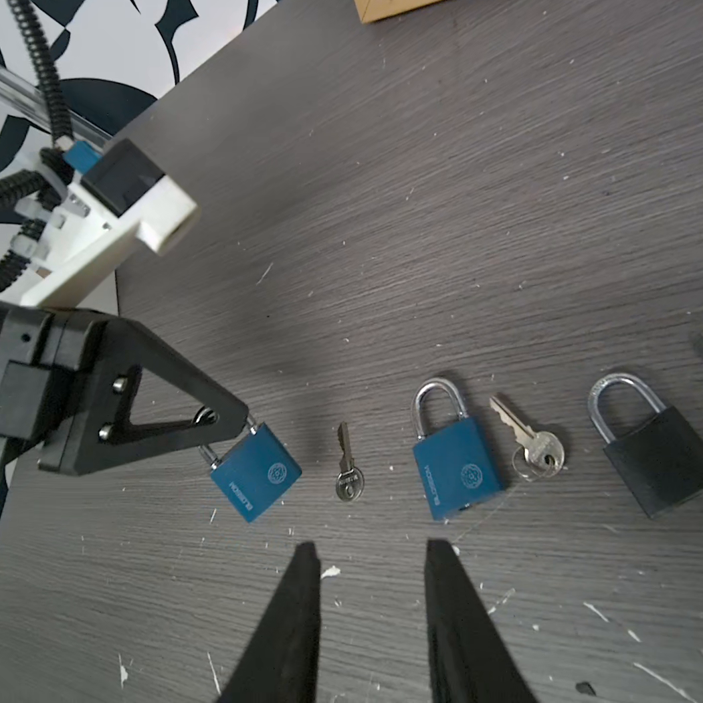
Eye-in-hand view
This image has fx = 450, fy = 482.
The ringed key at pixel (532,449), relative to the gripper: left side or right side? Answer in a sentence.

With the gripper as reference, the ringed key at pixel (532,449) sits to the right.

If I wanted my jaws lined up with the blue padlock at pixel (257,471), how far would I slide sideways? No need to be exact. Answer in a sentence.

The lateral shift required before the jaws line up with the blue padlock at pixel (257,471) is 61 millimeters left.

Measure the gap from the fingertips to the black padlock at pixel (661,459). No need to be exact. Answer in a sentence.

The black padlock at pixel (661,459) sits 132 millimeters from the gripper's fingertips.

How much more forward travel do the fingers need to be level with the small key at pixel (348,474)? No need to be exact. Answer in a sentence.

Measured along the approach axis, the fingertips are short of the small key at pixel (348,474) by 132 millimeters.

